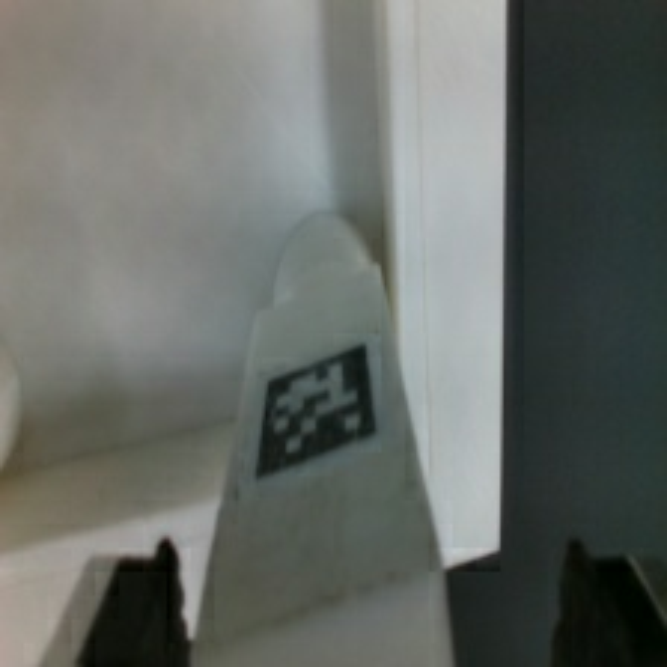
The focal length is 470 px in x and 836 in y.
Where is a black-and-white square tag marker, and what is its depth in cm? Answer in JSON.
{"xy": [326, 406], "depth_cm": 8.7}
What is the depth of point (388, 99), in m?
0.114
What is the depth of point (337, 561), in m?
0.065
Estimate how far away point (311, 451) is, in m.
0.081
